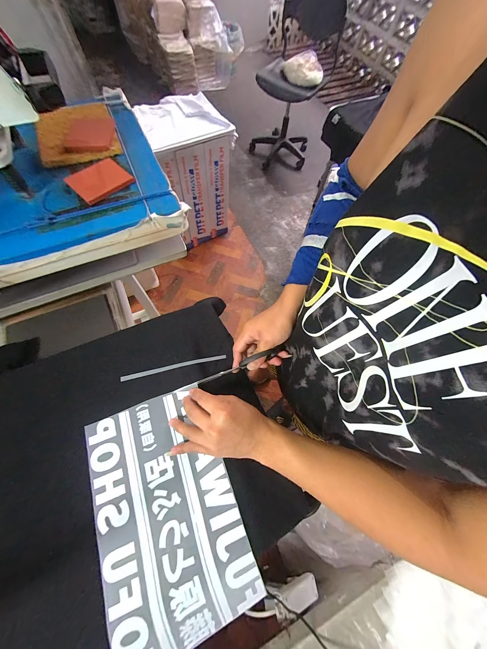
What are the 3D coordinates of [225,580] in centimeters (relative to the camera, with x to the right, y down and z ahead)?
(-2.3, 33.4, 29.3)

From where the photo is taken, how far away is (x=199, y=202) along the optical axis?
1.40m

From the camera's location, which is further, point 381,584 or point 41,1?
point 41,1

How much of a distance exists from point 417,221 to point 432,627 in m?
0.64

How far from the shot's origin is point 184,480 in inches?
13.05

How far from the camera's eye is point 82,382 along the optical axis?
376 millimetres

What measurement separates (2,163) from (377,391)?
57.6cm

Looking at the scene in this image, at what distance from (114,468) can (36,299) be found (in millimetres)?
378

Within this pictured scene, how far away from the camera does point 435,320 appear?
16.7 cm

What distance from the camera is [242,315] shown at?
1.42m

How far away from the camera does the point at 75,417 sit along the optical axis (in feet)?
1.16

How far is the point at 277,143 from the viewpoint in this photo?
2170mm

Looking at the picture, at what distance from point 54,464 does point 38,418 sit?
0.07m

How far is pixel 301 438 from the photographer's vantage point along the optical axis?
0.31m

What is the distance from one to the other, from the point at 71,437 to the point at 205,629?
1.015ft

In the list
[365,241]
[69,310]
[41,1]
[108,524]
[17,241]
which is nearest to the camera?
[365,241]

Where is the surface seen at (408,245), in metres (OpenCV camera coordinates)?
(0.124, -0.059, 0.168)

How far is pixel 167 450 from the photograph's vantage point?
345 millimetres

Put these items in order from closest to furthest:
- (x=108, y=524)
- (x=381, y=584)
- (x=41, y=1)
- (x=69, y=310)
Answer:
1. (x=108, y=524)
2. (x=381, y=584)
3. (x=69, y=310)
4. (x=41, y=1)

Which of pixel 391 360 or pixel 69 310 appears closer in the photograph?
pixel 391 360

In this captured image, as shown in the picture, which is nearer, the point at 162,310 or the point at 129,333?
the point at 129,333

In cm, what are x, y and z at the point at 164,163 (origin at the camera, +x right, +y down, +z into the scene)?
(-38.7, -79.1, 110.1)

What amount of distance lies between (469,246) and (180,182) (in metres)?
1.40
